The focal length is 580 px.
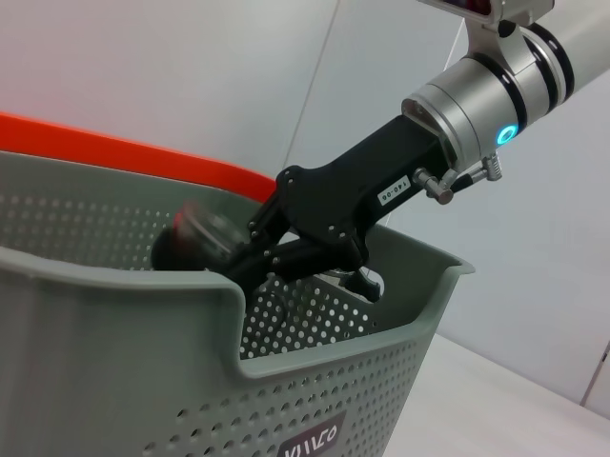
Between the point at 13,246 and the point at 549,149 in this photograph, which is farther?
the point at 549,149

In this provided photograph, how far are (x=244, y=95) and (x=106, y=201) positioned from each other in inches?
7.89

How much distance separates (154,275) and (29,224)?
0.285 meters

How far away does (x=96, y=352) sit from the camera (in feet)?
0.532

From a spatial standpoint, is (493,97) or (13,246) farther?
(13,246)

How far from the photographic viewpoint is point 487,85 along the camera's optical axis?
1.146 feet

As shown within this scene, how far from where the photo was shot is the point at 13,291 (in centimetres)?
14.6

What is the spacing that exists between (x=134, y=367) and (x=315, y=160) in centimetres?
58.0

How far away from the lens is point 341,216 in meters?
0.355

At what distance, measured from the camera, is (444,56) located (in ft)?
3.044

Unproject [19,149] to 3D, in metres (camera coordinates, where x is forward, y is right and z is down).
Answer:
(0.383, -0.182, -0.054)

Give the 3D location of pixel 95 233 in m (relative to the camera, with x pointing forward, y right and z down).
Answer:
(0.450, -0.156, 0.001)

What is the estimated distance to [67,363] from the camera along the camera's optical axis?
15.8 centimetres

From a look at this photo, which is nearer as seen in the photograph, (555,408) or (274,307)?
(274,307)

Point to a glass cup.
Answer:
[206, 238]

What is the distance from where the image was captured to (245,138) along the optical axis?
0.608 m

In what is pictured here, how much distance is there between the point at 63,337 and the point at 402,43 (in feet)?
2.446

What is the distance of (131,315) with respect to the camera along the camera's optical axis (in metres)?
0.165
